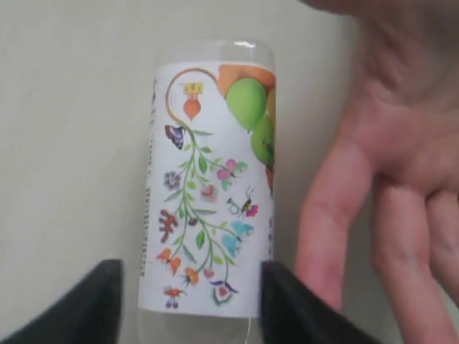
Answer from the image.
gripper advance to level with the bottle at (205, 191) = 2.8in
